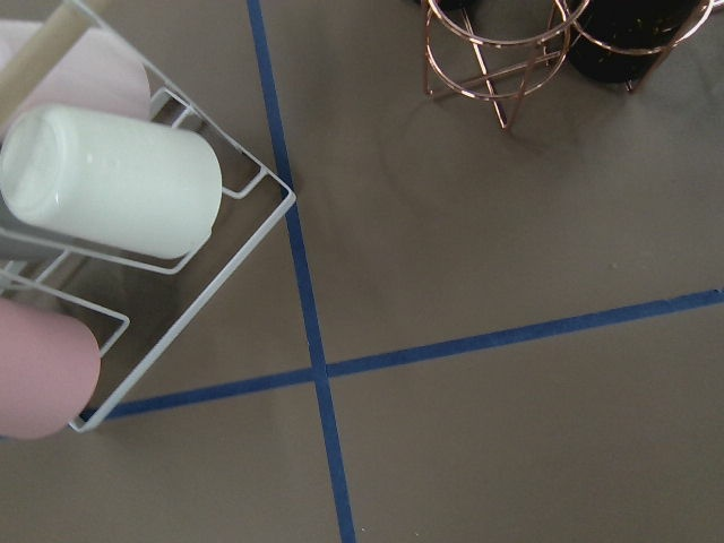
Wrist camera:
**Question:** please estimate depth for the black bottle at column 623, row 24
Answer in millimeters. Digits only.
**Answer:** 304

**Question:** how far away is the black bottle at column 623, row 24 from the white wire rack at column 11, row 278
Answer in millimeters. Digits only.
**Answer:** 416

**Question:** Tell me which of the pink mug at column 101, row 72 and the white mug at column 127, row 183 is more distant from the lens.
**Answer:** pink mug

